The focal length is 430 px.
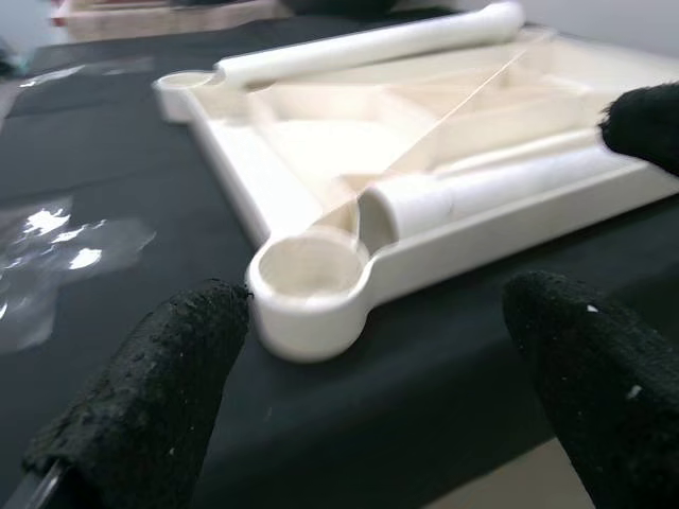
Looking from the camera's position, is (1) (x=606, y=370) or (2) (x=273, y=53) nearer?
(1) (x=606, y=370)

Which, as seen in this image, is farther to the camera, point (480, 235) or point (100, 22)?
point (100, 22)

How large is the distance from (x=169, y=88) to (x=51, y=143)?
0.130 metres

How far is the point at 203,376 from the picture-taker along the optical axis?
76mm

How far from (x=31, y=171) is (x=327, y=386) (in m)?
0.356

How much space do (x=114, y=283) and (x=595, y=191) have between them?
0.292 meters

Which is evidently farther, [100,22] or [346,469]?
[100,22]

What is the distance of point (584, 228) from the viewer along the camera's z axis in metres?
0.280

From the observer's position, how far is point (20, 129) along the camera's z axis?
0.463 m

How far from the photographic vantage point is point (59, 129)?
1.509 feet

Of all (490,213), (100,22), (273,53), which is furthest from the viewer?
(100,22)

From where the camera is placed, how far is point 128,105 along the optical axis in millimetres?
511

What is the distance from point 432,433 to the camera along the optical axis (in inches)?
8.50

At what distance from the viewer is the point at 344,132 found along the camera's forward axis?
40.7 centimetres

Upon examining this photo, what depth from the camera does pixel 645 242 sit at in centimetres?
27.0

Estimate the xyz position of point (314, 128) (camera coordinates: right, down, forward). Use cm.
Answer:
(-2.8, -12.2, 41.4)

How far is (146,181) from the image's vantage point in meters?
0.359

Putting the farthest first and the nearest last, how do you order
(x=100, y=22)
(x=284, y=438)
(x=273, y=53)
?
(x=100, y=22), (x=273, y=53), (x=284, y=438)

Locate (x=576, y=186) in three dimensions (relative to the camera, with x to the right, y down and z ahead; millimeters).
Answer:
(135, -41, 250)

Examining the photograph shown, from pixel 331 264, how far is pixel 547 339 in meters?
0.139

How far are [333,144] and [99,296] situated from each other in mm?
226

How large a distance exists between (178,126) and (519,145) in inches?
13.15

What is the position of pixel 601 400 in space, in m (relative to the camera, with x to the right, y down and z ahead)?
(0.041, 0.023, 0.069)
